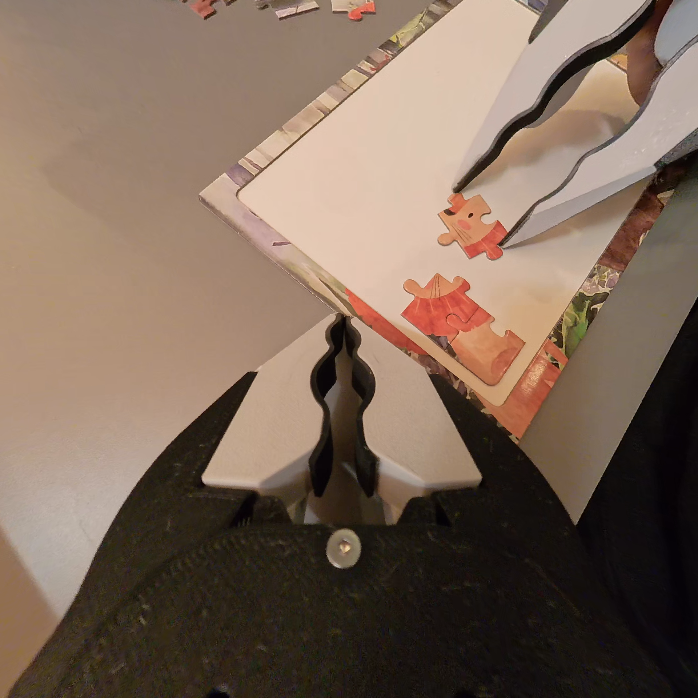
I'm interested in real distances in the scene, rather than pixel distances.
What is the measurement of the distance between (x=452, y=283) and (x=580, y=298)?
0.077 meters

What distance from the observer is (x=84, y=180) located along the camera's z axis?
163 mm

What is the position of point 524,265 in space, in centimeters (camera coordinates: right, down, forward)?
(10.5, -5.0, 17.5)

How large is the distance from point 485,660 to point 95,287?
0.199 m

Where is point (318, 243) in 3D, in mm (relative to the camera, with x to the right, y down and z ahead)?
(-18, -60, 167)

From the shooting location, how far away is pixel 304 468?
0.223 ft

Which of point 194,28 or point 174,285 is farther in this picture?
point 194,28

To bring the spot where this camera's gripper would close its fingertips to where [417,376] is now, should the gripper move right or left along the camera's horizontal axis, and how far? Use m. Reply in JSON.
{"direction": "right", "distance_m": 0.022}

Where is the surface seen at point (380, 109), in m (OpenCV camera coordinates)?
(0.021, -0.157, 0.193)

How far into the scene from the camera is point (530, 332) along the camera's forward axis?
165mm

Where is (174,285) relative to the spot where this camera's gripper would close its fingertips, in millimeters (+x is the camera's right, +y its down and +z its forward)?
(-92, -19, 1)

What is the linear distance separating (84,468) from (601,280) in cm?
29.1

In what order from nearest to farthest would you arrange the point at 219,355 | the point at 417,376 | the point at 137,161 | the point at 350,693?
the point at 350,693
the point at 417,376
the point at 219,355
the point at 137,161

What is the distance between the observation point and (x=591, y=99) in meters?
0.211

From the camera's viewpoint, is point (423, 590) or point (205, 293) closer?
point (423, 590)

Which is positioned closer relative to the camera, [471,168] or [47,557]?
[47,557]

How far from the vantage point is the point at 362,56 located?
202mm

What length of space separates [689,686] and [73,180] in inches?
15.06

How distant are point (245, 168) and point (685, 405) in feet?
0.895

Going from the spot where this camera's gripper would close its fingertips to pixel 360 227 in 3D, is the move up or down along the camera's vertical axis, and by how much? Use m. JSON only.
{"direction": "up", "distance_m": 0.057}

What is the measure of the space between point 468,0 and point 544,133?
0.421 ft

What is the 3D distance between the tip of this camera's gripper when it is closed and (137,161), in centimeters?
15.4

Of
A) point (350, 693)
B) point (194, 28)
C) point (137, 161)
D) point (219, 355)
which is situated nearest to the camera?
point (350, 693)

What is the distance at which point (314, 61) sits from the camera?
0.197 metres

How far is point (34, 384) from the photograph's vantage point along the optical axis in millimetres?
137

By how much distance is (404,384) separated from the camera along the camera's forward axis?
0.093 metres

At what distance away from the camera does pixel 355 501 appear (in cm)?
13.7
